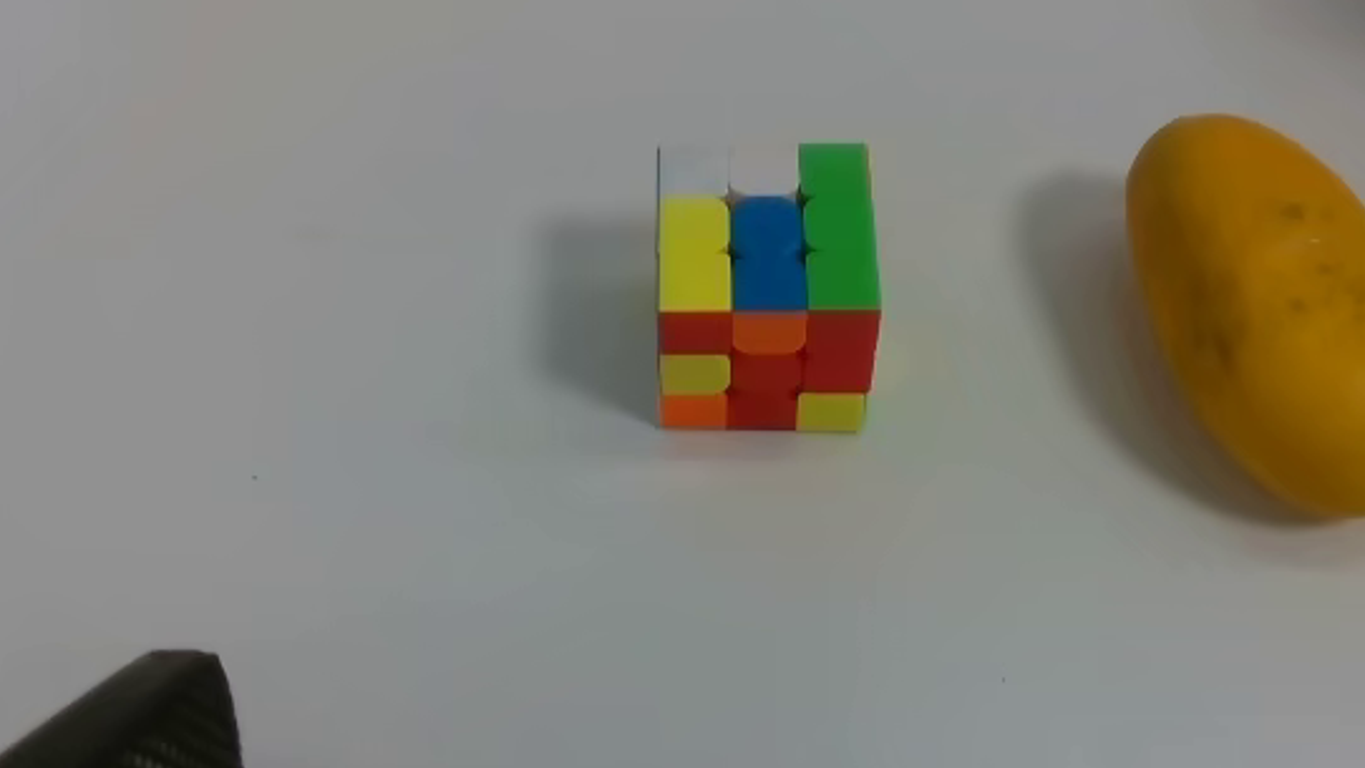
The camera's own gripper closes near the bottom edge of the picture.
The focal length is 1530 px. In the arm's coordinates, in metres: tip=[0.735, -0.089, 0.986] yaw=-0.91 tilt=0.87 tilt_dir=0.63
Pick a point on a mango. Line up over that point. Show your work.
Mango: pixel (1293, 353)
Going straight down, the gripper lands: below the picture
Gap right in the picture: about 0.115 m
Gap up in the picture: about 0.121 m
Picture right, in the arm's axes = (cos(yaw), sin(yaw)) = (cos(-0.91), sin(-0.91)) = (0.614, -0.790)
Picture up, in the arm's axes = (-sin(yaw), cos(yaw)) = (0.790, 0.614)
Move = gap right * picture right + gap up * picture up = 0.115 * (0.614, -0.790) + 0.121 * (0.790, 0.614) = (0.166, -0.017) m
Target = tip + move = (0.735, -0.089) + (0.166, -0.017) = (0.901, -0.106) m
Length of the move = sqrt(0.166^2 + (-0.017)^2) = 0.167 m
Lined up to begin with (within 0.02 m)? 0.167 >= 0.02, so no
